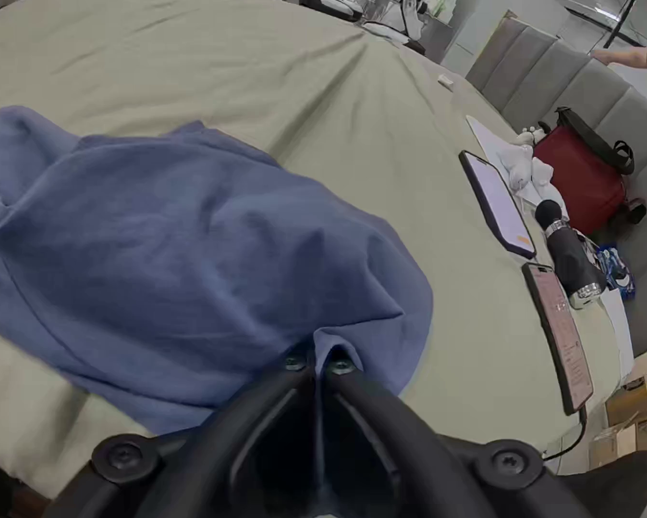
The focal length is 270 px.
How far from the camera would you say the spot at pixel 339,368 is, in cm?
9.2cm

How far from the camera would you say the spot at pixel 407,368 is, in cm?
12.8cm

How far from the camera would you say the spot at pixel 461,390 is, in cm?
14.5cm

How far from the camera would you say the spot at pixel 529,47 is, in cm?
52.0cm

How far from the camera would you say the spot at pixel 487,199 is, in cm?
27.1cm

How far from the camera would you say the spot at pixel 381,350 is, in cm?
12.0cm

